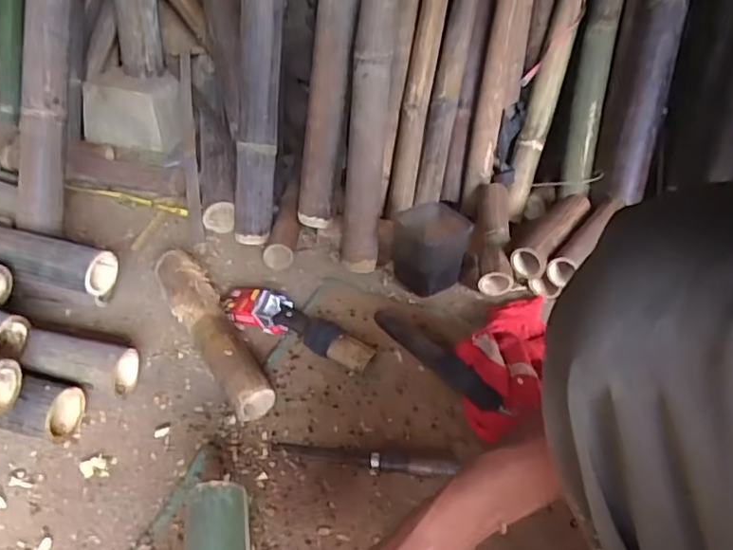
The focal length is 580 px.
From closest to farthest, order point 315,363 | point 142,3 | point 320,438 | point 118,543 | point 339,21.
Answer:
point 118,543 → point 320,438 → point 315,363 → point 339,21 → point 142,3

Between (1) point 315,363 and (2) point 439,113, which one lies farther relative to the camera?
(2) point 439,113

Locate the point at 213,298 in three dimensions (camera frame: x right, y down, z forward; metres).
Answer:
(-0.235, 0.036, 0.877)

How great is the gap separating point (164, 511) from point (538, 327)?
60.4cm

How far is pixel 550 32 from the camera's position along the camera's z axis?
3.806ft

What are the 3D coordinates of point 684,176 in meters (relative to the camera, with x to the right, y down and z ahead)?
(0.581, -0.180, 1.091)

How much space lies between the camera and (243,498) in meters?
0.543

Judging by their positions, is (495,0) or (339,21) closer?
(339,21)

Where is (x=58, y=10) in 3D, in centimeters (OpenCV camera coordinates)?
(-47.5, -40.7, 86.9)

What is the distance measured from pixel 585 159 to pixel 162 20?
3.569 ft

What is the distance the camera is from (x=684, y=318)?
0.209 metres

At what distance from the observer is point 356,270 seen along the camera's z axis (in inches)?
39.96

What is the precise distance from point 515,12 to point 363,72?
17.24 inches

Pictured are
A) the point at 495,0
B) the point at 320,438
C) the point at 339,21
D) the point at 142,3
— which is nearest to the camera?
the point at 320,438

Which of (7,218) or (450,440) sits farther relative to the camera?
(7,218)

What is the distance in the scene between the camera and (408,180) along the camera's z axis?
46.03 inches

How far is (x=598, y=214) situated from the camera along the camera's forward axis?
106.9 cm

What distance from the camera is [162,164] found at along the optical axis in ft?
4.197

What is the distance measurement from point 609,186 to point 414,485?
770mm

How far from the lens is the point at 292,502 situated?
66.6 cm

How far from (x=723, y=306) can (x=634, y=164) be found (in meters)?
1.029

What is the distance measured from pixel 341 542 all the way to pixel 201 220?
0.687m

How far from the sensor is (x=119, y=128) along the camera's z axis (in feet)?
4.437
